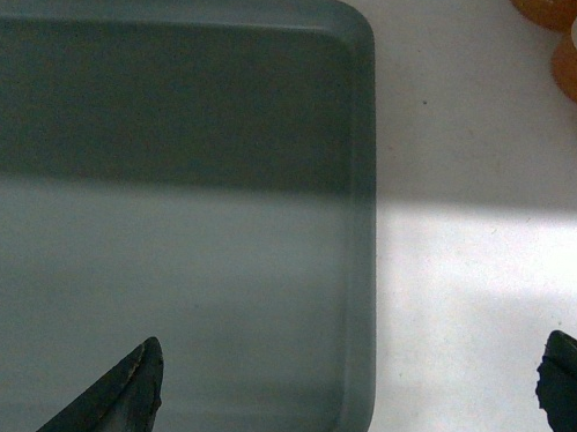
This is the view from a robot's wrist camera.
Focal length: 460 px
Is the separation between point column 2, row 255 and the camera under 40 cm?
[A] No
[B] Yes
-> B
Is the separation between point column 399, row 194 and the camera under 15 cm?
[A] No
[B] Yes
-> A
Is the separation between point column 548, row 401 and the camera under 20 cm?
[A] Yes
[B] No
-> A
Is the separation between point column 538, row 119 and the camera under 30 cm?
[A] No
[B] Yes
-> B
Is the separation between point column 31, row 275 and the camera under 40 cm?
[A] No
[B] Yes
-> B
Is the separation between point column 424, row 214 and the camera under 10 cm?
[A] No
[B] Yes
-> A
